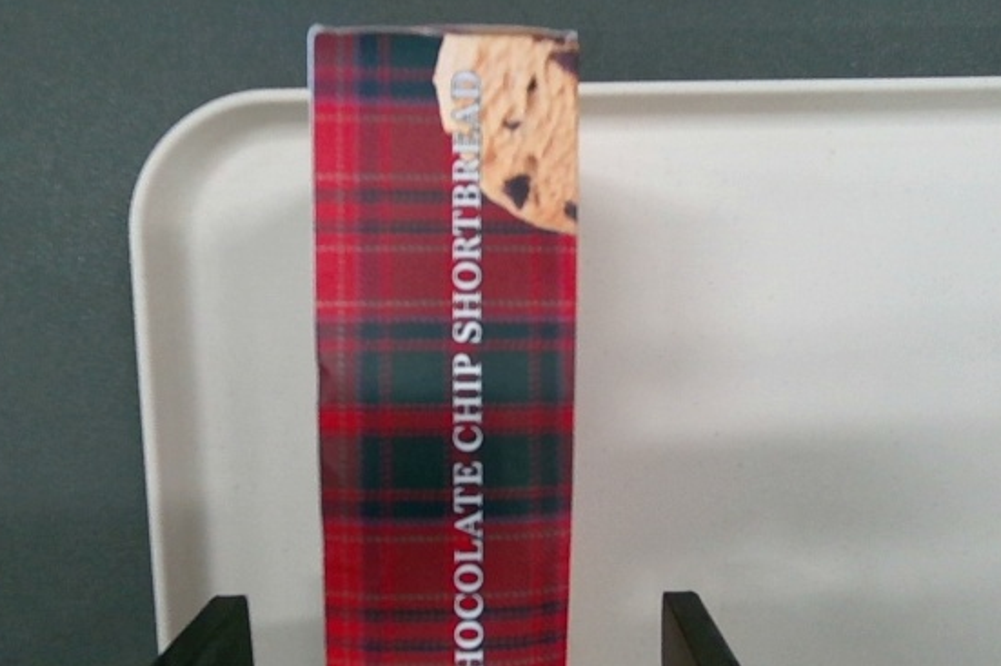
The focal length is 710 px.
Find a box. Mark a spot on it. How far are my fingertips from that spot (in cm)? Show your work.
Where the fingertips would meet: pixel (450, 596), depth ≈ 16.3 cm
Box: pixel (444, 416), depth ≈ 11.8 cm
Ahead = object depth - fingertip depth = 11.8 - 16.3 = -4.5 cm
Right of the fingertips ≈ 0.2 cm
Down from the fingertips ≈ -4.5 cm
Straight-line distance = sqrt(ahead^2 + right^2 + down^2) = sqrt((-4.5)^2 + 0.2^2 + (-4.5)^2) = 6.4 cm
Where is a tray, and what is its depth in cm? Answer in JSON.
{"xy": [825, 380], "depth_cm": 19.2}
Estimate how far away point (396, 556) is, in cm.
11.9
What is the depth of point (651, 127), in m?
0.185
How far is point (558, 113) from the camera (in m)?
0.114
